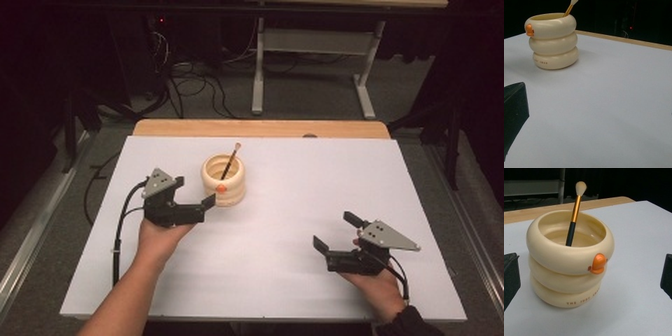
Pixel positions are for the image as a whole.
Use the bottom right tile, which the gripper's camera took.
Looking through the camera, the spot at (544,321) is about 18.2 centimetres away.
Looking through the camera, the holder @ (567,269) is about 14.8 centimetres away.
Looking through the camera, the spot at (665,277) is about 9.1 centimetres away.
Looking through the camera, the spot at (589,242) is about 22.6 centimetres away.
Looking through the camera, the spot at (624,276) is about 27.1 centimetres away.
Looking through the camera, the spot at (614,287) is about 24.8 centimetres away.
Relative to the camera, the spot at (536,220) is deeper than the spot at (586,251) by 2.2 centimetres.
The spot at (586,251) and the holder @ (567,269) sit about 2.6 centimetres from each other.
